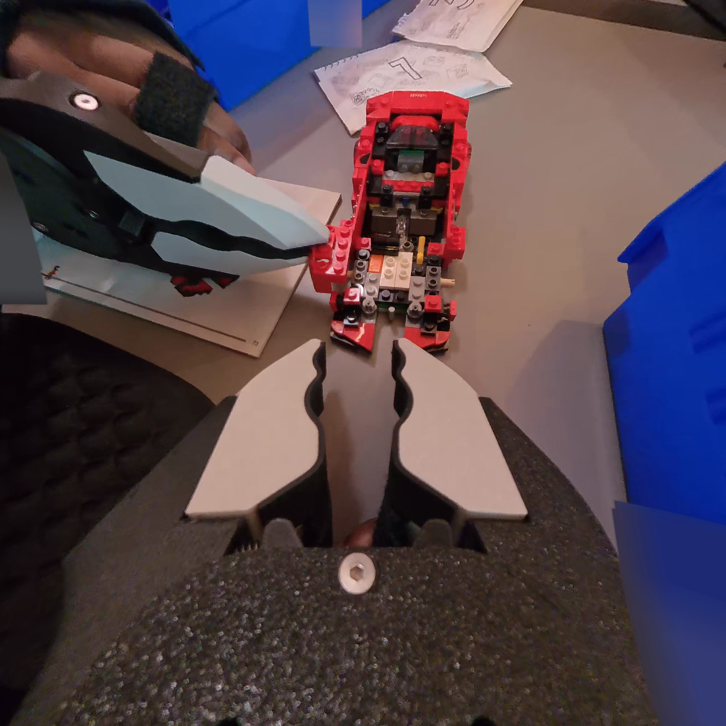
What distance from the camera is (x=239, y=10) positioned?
8.41 inches

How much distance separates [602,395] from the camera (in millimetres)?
150

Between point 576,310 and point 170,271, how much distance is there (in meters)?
0.232

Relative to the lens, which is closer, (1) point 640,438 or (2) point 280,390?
(2) point 280,390

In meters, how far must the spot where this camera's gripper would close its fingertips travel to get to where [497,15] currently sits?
0.336

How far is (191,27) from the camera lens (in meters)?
0.200

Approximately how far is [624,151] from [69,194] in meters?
0.322

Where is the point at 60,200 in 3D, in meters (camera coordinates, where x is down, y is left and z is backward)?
(-0.070, 0.130, -0.131)

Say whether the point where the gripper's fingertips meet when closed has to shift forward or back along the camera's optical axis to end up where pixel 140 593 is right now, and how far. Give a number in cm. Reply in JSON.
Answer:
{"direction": "back", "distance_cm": 9.3}

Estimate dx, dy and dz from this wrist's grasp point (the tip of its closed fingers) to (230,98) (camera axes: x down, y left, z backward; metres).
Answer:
(-0.204, 0.106, -0.103)

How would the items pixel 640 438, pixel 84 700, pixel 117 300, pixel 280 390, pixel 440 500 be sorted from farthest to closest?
1. pixel 117 300
2. pixel 640 438
3. pixel 280 390
4. pixel 440 500
5. pixel 84 700

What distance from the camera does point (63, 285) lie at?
194 millimetres

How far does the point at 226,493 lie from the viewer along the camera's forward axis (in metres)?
0.066

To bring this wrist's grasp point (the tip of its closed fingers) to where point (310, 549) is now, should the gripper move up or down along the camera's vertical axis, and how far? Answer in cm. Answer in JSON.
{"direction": "down", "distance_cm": 4.2}

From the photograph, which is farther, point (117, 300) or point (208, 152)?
point (117, 300)

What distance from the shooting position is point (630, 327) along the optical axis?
13.9cm

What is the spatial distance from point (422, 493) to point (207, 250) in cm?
15.1

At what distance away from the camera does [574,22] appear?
270mm

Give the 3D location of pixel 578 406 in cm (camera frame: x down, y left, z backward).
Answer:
(2.1, -10.6, -14.9)

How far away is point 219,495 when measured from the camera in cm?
6.5

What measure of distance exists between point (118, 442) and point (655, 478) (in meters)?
0.222

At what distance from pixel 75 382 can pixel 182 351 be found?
4.8 centimetres

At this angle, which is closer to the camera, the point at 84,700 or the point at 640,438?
the point at 84,700

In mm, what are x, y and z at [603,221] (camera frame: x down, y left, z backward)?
(-87, -149, -188)

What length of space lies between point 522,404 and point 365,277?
104mm

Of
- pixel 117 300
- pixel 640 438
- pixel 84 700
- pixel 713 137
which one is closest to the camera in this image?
pixel 84 700

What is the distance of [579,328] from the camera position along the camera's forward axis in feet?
0.537
